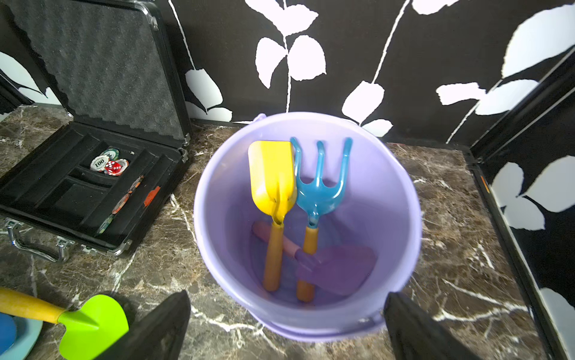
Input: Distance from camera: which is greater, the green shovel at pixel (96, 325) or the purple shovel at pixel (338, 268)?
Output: the green shovel
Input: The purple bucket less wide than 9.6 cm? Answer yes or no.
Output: no
